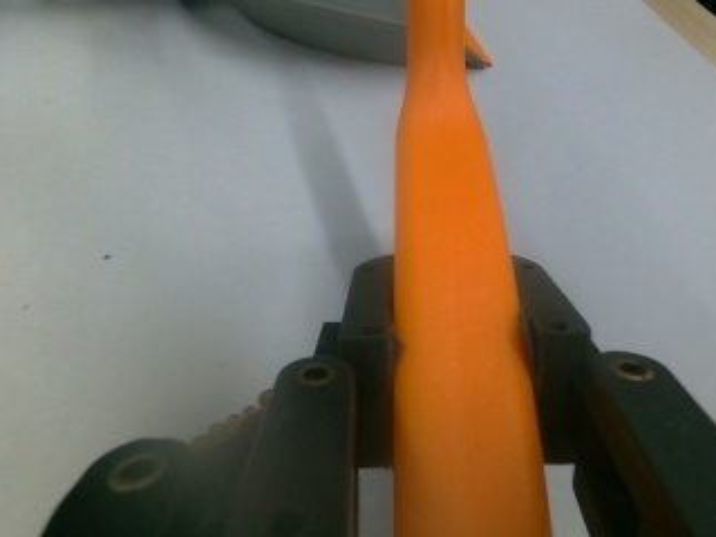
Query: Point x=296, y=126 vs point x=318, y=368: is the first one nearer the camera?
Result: No.
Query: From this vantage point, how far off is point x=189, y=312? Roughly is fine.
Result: 6 inches.
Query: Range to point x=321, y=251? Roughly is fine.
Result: 7 inches.
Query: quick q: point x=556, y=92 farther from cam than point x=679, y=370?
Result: Yes.
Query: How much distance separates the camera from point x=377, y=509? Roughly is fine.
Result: 4 inches.
